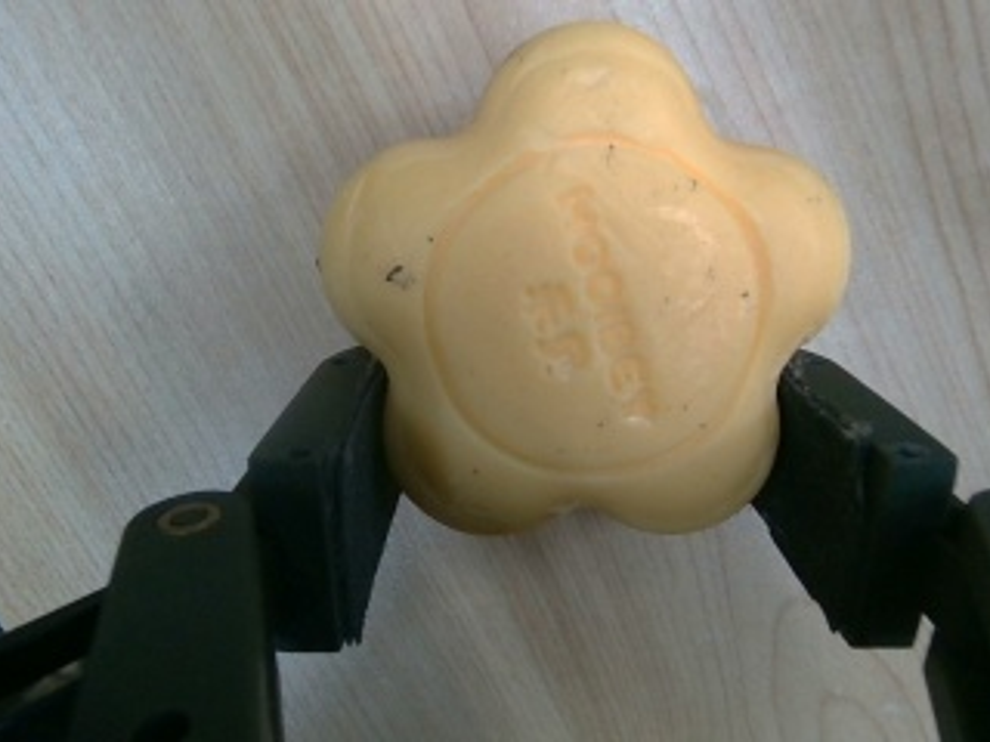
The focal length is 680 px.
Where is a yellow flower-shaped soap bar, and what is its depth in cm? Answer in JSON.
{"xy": [586, 258], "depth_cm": 6.6}
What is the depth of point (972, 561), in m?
0.064
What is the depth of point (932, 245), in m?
0.110
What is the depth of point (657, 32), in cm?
10.2
